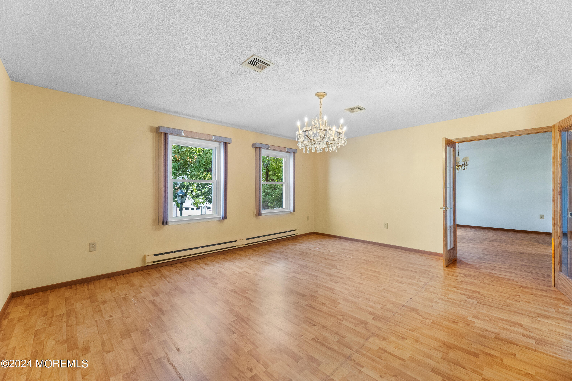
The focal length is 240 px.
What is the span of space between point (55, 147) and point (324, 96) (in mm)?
3630

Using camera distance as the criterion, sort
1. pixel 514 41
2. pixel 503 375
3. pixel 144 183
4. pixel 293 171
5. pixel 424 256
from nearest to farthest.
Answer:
1. pixel 503 375
2. pixel 514 41
3. pixel 144 183
4. pixel 424 256
5. pixel 293 171

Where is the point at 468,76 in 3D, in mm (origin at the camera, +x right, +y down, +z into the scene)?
(2095, -1312, 2717)

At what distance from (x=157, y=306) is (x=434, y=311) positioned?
2.97 metres

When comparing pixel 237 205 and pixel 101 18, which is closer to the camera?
pixel 101 18

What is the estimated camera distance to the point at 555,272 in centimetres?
314

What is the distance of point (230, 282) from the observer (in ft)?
10.8

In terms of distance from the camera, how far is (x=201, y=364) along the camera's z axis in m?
1.73

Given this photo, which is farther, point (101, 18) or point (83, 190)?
point (83, 190)

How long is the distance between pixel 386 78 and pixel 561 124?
7.84ft

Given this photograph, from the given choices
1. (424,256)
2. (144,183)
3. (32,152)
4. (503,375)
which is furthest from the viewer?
(424,256)

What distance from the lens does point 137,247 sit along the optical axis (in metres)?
3.76

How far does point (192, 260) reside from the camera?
14.2 feet

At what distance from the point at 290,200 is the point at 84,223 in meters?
4.10

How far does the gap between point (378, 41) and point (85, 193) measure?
13.3 feet

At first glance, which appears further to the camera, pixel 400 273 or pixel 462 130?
pixel 462 130

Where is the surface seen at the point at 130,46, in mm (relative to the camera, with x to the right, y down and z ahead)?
(-1423, -1316, 2162)

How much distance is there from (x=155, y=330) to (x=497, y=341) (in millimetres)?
2963

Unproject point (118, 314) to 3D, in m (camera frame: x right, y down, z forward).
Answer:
(-1.72, 1.27, 2.44)

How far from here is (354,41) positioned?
2.07m

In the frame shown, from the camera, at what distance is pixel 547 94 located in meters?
3.23

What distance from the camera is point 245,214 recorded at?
5.22m

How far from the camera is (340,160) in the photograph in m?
6.24
